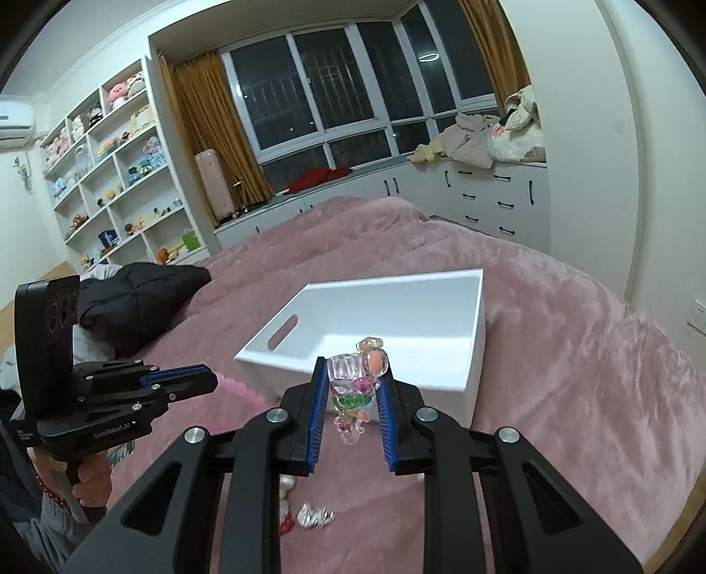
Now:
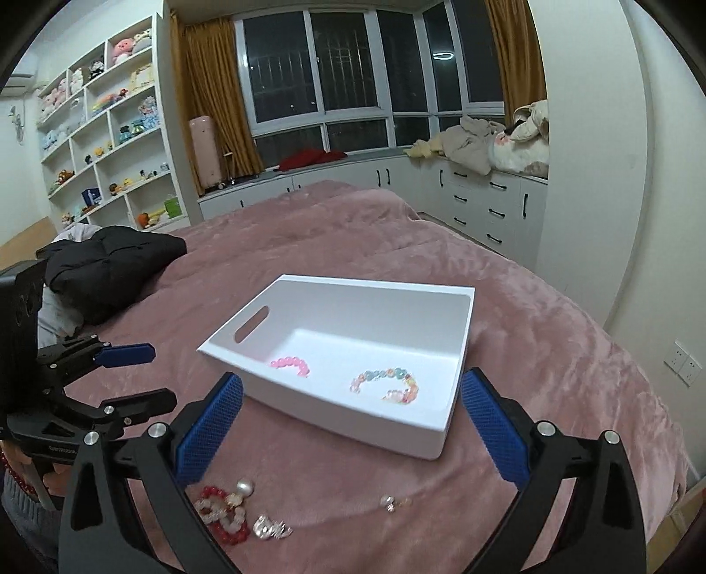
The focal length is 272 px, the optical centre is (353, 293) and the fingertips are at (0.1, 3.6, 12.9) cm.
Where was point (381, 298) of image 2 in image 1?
[398, 292]
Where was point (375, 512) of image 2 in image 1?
[413, 488]
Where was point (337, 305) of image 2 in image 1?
[360, 304]
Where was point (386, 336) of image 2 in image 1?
[408, 327]
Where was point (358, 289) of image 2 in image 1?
[376, 287]
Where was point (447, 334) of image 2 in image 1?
[461, 315]
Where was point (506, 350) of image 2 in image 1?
[523, 325]
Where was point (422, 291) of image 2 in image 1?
[434, 279]
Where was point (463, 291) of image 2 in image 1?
[472, 273]
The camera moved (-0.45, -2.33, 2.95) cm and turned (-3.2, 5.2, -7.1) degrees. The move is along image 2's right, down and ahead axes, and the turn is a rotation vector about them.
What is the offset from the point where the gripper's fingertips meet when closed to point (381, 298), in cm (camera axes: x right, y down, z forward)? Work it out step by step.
In image 1: (398, 292)
Lens distortion: small
With the camera's turn undone = (398, 292) rotated by (3.2, -5.2, 7.1) degrees = (374, 281)
Parallax in y = 281 - 298 = -17 px
Pixels from centre = 281 - 293 = -12 px
Depth = (focal length * move down - pixels from centre * move ahead) / parallax = (272 * (-2.33) - (-12) * 2.95) / (-17) = (-633.76 - (-35.4)) / (-17) = -598.36 / (-17) = 35.2 cm
Right of the camera = (x - centre x) * depth / focal length = (381 - 353) * 35.2 / 272 = 3.6 cm
Down from the camera = (y - centre y) * depth / focal length = (298 - 293) * 35.2 / 272 = 0.6 cm
Offset = (right, down, depth) - fingertips = (3.6, 0.6, 35.2) - (0.1, 3.6, 12.9) = (3.5, -3.0, 22.3) cm
Would closing now pinch that exact spot? no
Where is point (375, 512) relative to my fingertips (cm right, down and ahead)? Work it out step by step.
In image 1: (413, 488)
Lens distortion: too large to triangulate
Estimated depth ~ 19.0 cm
Right of the camera ~ 2.0 cm
Down from the camera ~ 20.2 cm
Offset = (right, down, depth) - fingertips = (2.0, 20.2, 19.0) - (0.1, 3.6, 12.9) = (1.9, 16.6, 6.1) cm
Would closing now pinch that exact spot? no
